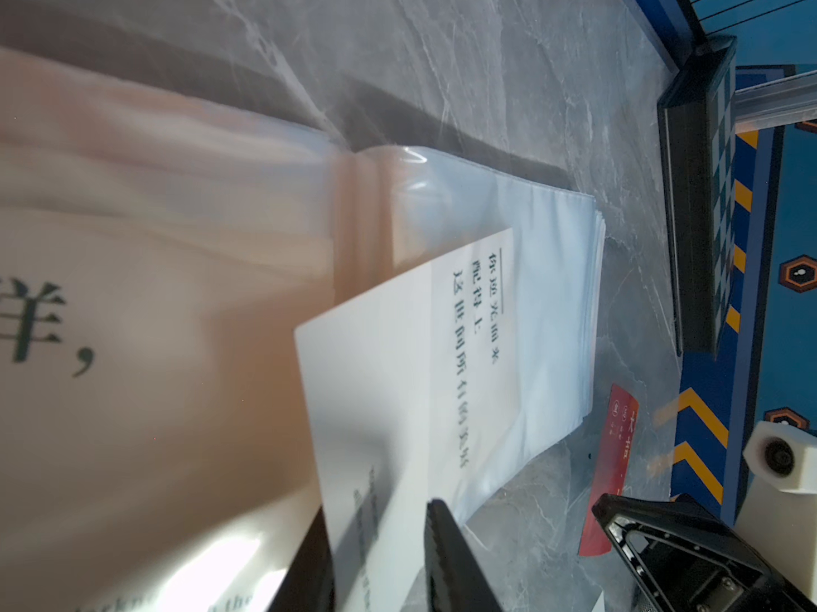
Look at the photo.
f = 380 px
> Is the target, the red card, left or right of where the fingers are?
right
> Could you estimate how far the red card is from the camera, in millimetres?
359
